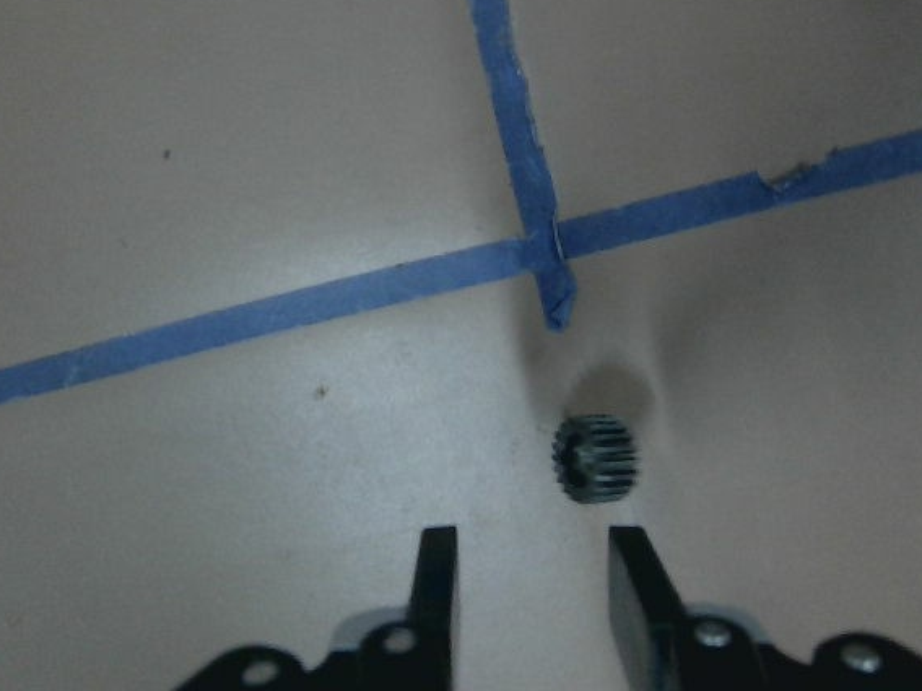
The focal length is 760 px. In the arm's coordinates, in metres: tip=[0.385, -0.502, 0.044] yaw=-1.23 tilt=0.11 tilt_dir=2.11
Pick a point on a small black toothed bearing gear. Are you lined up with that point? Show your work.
Small black toothed bearing gear: at (594, 454)
Spot straight below the gripper: (539, 483)
Error right in the picture ≈ 0.014 m
Error up in the picture ≈ 0.013 m
Picture right, in the arm's axes = (cos(yaw), sin(yaw)) = (cos(-1.23), sin(-1.23)) = (0.334, -0.942)
Picture up, in the arm's axes = (-sin(yaw), cos(yaw)) = (0.942, 0.334)
Move = error right * picture right + error up * picture up = 0.014 * (0.334, -0.942) + 0.013 * (0.942, 0.334) = (0.017, -0.009) m
Goal = tip + move = (0.385, -0.502) + (0.017, -0.009) = (0.402, -0.511) m
Distance to move = sqrt(0.017^2 + (-0.009)^2) = 0.019 m
Lined up (within 0.02 m)? 0.019 < 0.02, so yes
